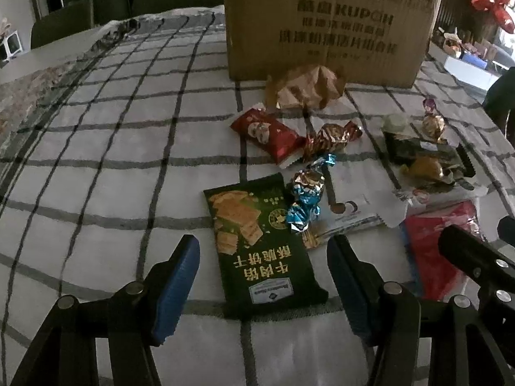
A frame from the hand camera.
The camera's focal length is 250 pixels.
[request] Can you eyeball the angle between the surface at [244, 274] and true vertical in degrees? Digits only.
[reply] 86
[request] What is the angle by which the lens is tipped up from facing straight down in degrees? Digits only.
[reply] 37
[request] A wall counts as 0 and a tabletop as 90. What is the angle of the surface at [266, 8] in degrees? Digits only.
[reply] 2
